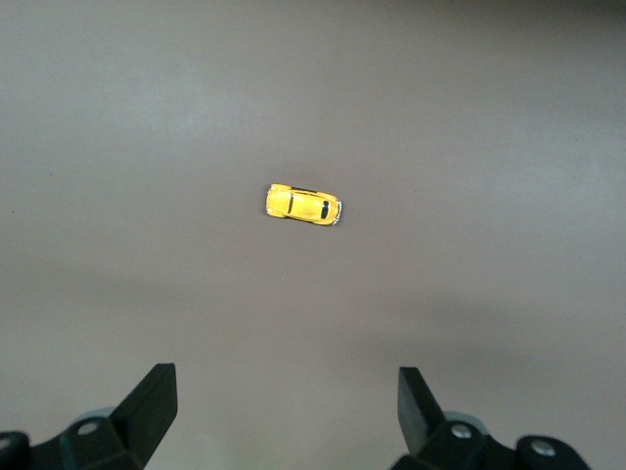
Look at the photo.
**Report the depth value at point (448,316).
[A] 34.1 inches [B] 15.7 inches [C] 23.1 inches**
C

**I want to know how far point (269,426) is from point (347,245).
[A] 12.9 inches [B] 24.9 inches [C] 6.7 inches [D] 47.9 inches**
A

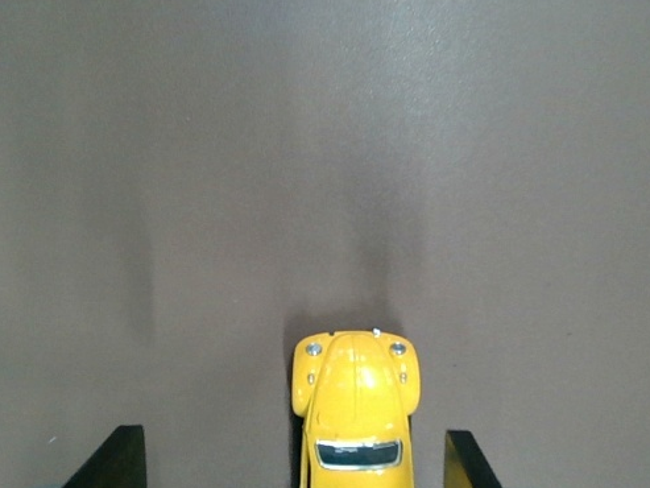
**Report the depth value at point (170,427).
[A] 21.3 inches [B] 12.9 inches [C] 7.8 inches**
C

**I want to know how far point (497,463) is from point (334,187).
[A] 3.4 inches [B] 5.1 inches**
B

